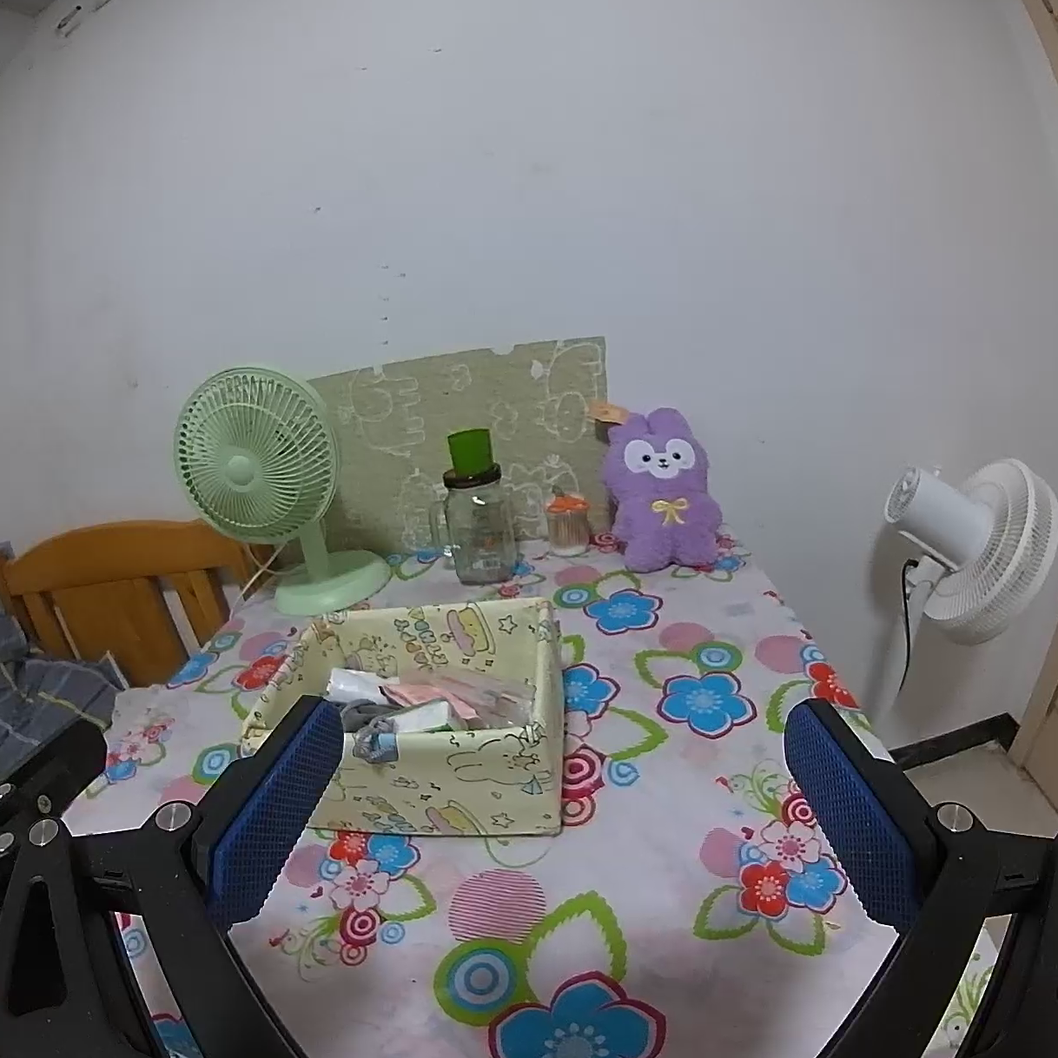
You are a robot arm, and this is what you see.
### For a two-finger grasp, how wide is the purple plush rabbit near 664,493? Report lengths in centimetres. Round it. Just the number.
13

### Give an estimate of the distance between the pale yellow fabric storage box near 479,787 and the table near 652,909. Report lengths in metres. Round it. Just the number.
0.12

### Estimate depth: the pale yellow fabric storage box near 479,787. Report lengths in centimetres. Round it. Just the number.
29

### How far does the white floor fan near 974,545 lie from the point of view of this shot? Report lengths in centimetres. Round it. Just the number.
59

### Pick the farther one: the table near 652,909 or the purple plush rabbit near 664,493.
purple plush rabbit

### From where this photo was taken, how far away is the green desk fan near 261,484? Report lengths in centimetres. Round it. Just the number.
52

